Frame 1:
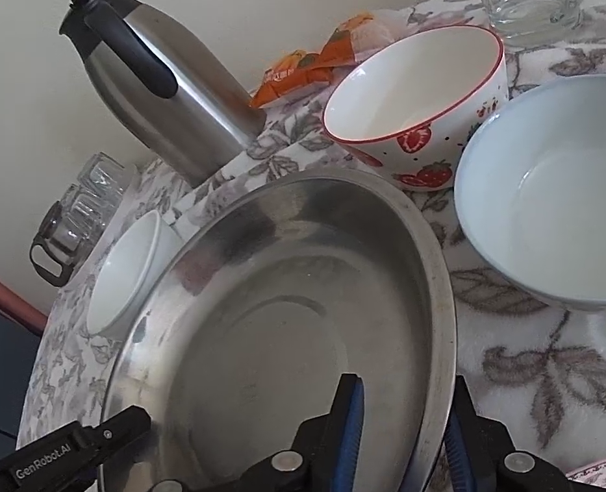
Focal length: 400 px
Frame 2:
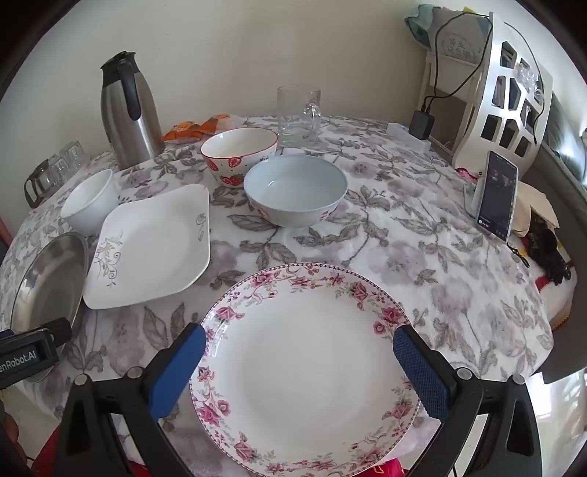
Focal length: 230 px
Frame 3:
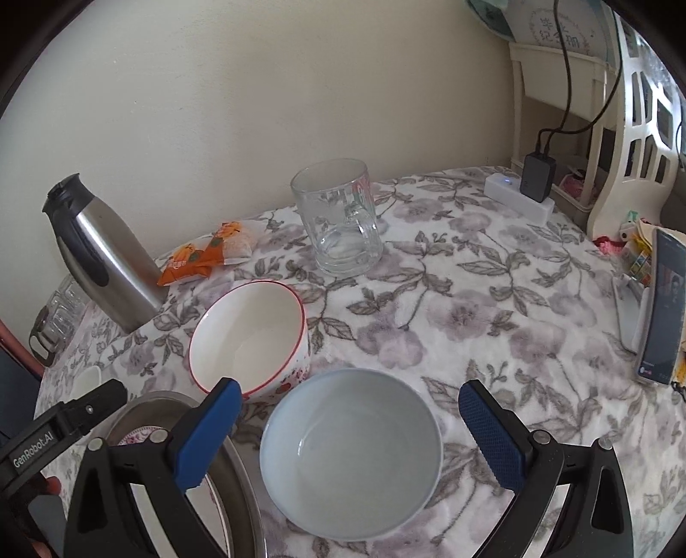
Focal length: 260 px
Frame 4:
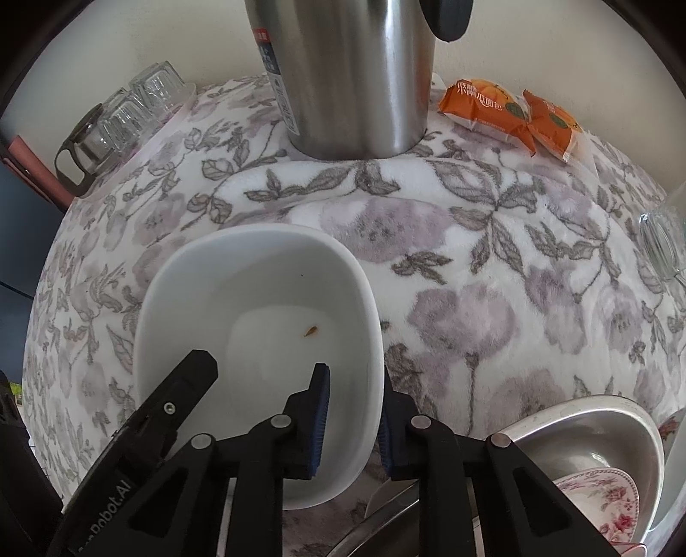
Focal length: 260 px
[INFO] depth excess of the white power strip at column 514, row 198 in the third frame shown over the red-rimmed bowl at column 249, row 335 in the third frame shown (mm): 42
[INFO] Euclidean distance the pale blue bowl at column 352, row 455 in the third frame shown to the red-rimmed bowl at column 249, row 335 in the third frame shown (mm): 169
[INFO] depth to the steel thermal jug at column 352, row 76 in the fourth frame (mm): 117
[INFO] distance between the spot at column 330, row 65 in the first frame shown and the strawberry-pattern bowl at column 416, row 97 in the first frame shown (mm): 161
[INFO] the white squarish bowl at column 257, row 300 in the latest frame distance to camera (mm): 146
